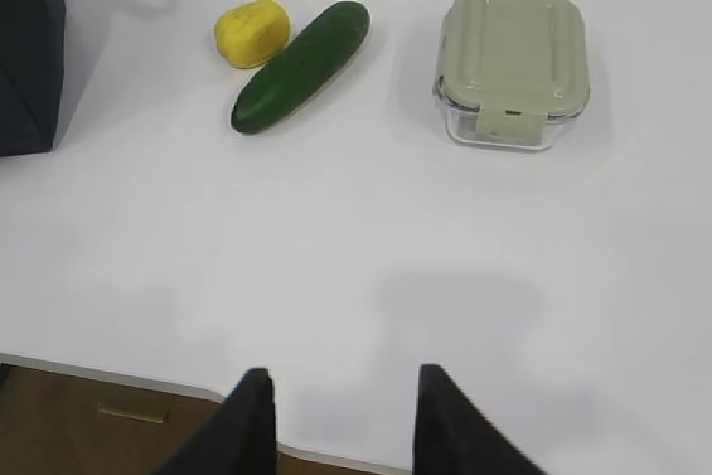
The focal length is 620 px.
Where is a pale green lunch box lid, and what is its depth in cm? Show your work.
Position in the image: (513, 53)
Endpoints: (442, 68), (587, 68)
Apparent size = 587 - 442 = 145 px
Real size: about 10.2 cm
Depth = focal length * real size / apparent size = 620 * 10.2 / 145 = 43.6 cm
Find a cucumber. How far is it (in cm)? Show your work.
Position in the image: (320, 51)
Endpoints: (284, 51), (318, 88)
Apparent size = sqrt((318 - 284)^2 + (88 - 51)^2) = 50 px
Real size: about 3.8 cm
Depth = focal length * real size / apparent size = 620 * 3.8 / 50 = 47.1 cm
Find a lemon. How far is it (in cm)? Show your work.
Position in the image: (252, 32)
Endpoints: (217, 46), (288, 22)
Apparent size = sqrt((288 - 217)^2 + (46 - 22)^2) = 75 px
Real size: about 6.4 cm
Depth = focal length * real size / apparent size = 620 * 6.4 / 75 = 52.9 cm
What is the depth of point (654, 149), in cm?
47.9
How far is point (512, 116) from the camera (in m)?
0.435
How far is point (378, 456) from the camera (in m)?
0.351
